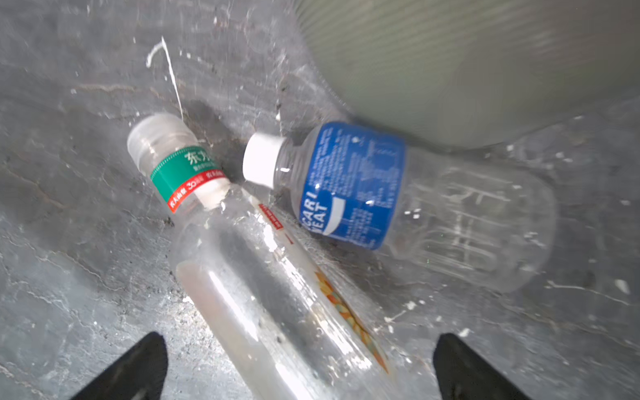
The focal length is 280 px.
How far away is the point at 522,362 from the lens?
19.1cm

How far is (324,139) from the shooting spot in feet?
0.470

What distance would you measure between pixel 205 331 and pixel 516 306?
0.214 metres

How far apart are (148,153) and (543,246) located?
21.4 cm

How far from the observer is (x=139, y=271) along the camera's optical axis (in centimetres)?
20.3

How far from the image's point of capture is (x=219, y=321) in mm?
140

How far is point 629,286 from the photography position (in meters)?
0.192

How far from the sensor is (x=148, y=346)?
8.3 cm

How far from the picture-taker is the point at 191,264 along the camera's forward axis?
0.476ft

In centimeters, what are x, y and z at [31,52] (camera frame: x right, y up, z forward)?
(-25.2, 12.1, 21.8)

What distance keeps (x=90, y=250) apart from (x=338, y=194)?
20.4cm

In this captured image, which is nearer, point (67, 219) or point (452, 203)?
point (452, 203)

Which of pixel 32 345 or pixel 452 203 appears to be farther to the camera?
pixel 32 345

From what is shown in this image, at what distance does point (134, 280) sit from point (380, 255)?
0.184 meters

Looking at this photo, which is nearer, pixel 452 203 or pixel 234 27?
pixel 452 203

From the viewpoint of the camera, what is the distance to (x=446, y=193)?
14.0 cm

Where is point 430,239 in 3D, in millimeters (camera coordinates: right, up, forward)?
(54, -18, 142)

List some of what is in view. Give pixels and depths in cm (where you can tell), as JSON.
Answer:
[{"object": "blue-labelled bottle", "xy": [352, 184], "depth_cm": 13.7}, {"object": "floor", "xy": [33, 261], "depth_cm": 20.7}, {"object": "green neck band", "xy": [185, 173]}]
